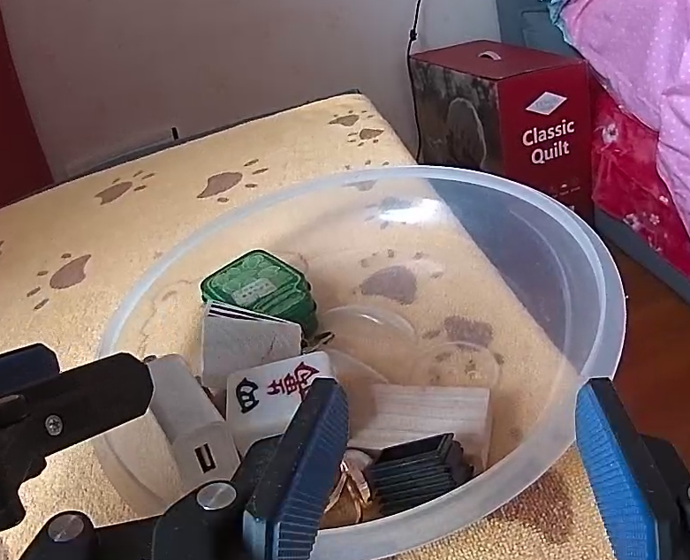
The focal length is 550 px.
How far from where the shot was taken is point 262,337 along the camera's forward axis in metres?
0.21

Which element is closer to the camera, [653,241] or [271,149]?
[271,149]

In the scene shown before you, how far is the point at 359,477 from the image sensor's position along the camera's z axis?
164 mm

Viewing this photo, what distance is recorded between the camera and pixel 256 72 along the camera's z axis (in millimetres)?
1579

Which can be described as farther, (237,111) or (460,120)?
(237,111)

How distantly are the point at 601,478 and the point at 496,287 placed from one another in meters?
0.17

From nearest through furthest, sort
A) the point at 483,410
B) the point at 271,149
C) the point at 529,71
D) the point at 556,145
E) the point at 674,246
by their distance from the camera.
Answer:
1. the point at 483,410
2. the point at 271,149
3. the point at 674,246
4. the point at 529,71
5. the point at 556,145

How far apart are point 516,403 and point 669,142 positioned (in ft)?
3.37

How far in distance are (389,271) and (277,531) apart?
215mm

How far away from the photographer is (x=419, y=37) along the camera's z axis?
1.59 meters

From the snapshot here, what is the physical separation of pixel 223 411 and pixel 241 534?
11.6cm

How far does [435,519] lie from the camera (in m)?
0.13

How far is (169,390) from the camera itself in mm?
172

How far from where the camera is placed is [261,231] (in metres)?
0.32

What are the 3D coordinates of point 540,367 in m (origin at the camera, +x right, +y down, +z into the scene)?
(0.077, 0.036, 0.208)

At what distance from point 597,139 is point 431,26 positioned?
664 millimetres

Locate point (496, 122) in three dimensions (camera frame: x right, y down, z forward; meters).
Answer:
(0.350, -0.372, 1.210)

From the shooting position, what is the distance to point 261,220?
31.2 cm

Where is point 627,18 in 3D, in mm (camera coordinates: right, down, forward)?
(641, -624, 1051)

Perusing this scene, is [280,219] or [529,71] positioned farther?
[529,71]

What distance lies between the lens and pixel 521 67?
120.6cm

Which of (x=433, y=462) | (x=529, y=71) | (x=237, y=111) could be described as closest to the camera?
(x=433, y=462)

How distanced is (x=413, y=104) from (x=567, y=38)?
1.777ft
